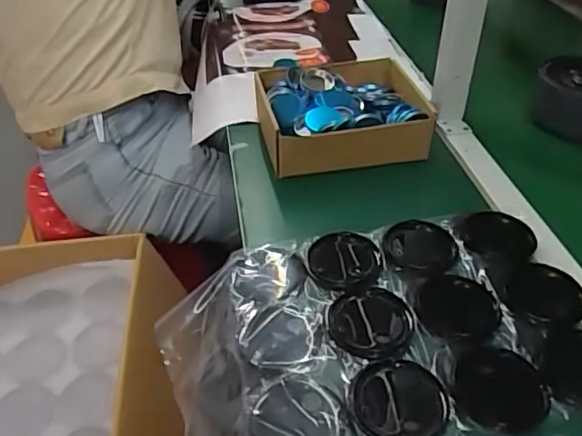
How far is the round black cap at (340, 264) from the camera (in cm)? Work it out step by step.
Opposite edges: (306, 262), (382, 262)
Actual size ≈ 7.9 cm
Apparent size = 382 − 306 = 76 px
Focal length ≈ 550 px
Distance = focal length × actual size / apparent size = 550 × 7.9 / 76 = 57.2 cm
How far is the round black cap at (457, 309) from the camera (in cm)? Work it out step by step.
Opposite edges: (414, 311), (500, 311)
Actual size ≈ 8.2 cm
Apparent size = 500 − 414 = 86 px
Distance = focal length × actual size / apparent size = 550 × 8.2 / 86 = 52.4 cm
